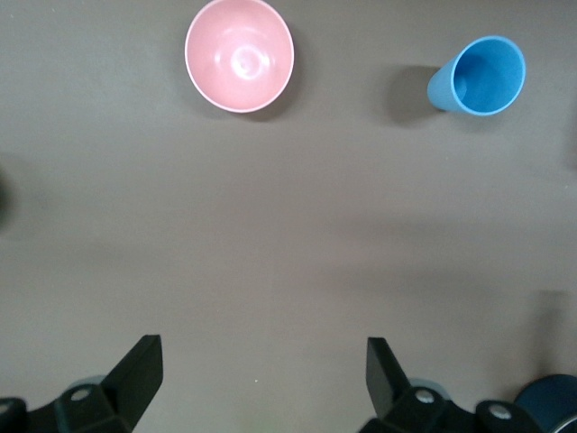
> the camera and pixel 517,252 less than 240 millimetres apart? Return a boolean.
False
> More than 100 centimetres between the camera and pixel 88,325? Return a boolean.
False
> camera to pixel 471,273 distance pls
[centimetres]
That's 55.2 centimetres.
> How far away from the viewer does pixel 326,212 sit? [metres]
Roughly 0.530 metres.
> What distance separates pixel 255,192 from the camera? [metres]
0.523 metres, roughly.
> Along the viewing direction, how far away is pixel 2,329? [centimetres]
I'd estimate 57.8 centimetres.
